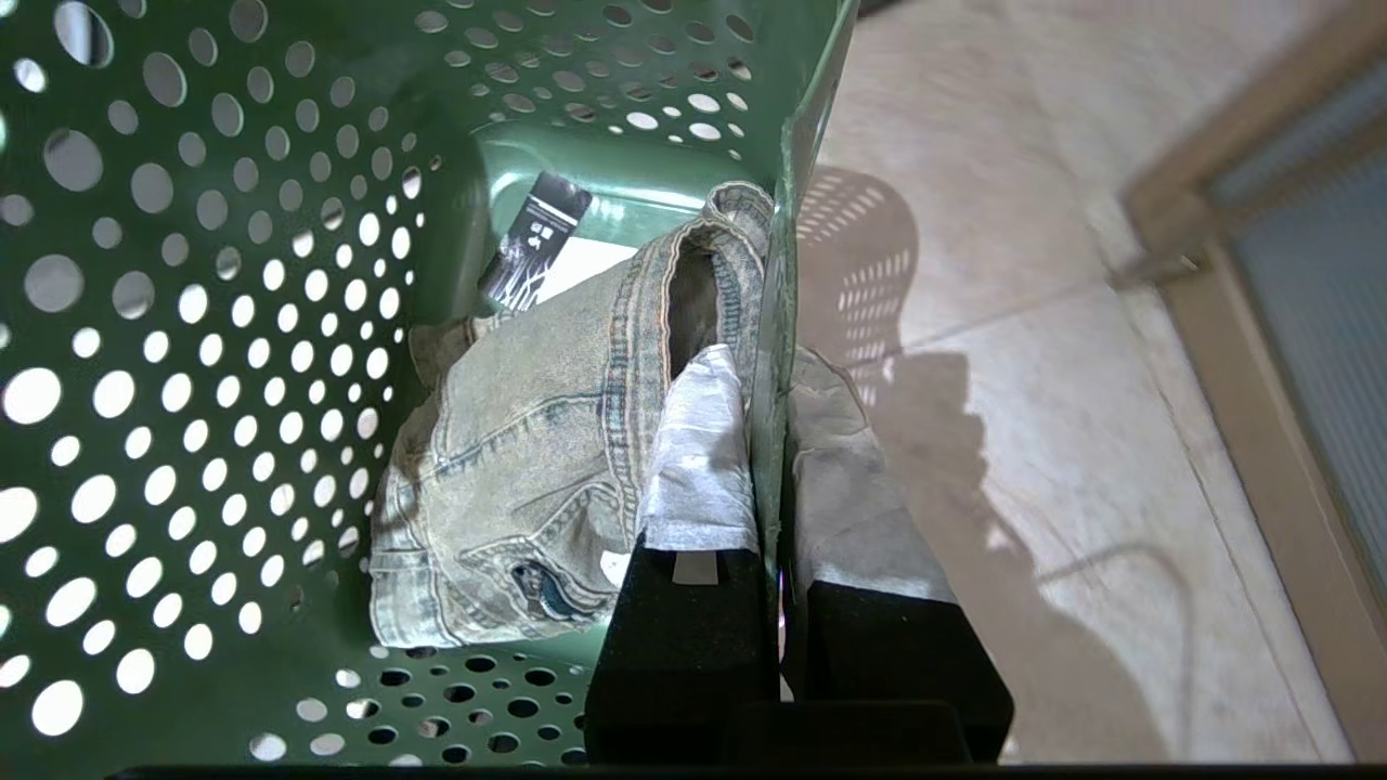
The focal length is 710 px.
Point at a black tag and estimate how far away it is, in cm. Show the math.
Pixel: (556, 202)
Endpoints: (498, 303), (568, 182)
Size in the image = sqrt((568 - 498)**2 + (303 - 182)**2) = 140 px
Physical size ~ 7.8 cm
Depth = focal length * physical size / size in the image = 710 * 7.8 / 140 = 39.6 cm
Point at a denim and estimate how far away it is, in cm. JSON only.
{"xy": [493, 507], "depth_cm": 27.4}
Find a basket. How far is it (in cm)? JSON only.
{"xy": [276, 158], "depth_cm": 24.3}
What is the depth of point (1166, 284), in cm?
53.4
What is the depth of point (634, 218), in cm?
39.1
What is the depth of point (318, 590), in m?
0.282
